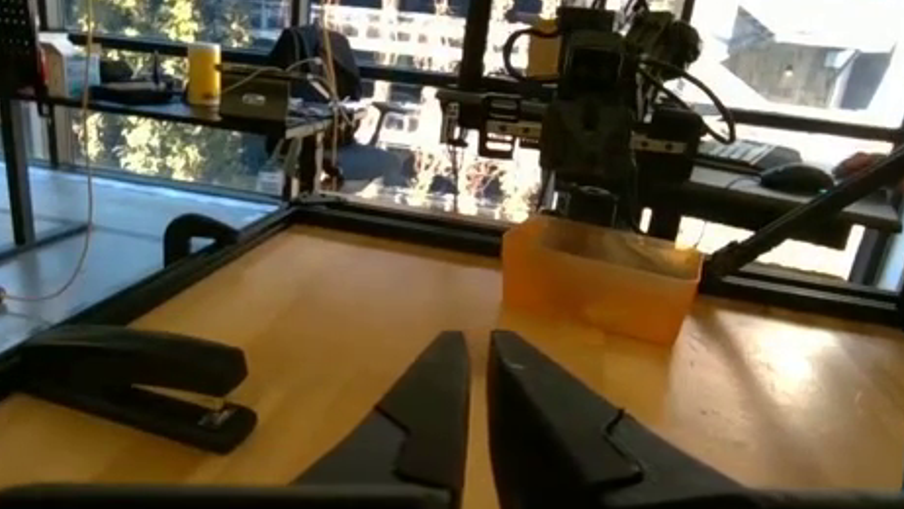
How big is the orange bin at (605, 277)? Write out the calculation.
Real span ≈ 17.8 cm
Edges: (504, 255), (694, 300)
Apparent span = √((694 - 504)² + (300 - 255)²) = 195 px
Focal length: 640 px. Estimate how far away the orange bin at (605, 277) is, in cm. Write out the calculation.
Depth = focal length × real span / apparent span = 640 × 17.8 / 195 = 58.4 cm
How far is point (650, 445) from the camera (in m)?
0.065
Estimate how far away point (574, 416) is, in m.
0.072
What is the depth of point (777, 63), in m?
2.985
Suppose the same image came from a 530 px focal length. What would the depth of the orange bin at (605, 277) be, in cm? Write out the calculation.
Depth = focal length × real span / apparent span = 530 × 17.8 / 195 = 48.4 cm
